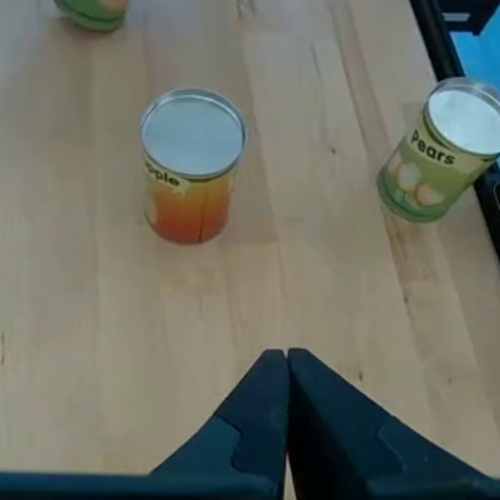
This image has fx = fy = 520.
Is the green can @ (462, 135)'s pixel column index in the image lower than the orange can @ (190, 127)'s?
No

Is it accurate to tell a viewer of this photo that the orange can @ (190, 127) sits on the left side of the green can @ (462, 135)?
Yes

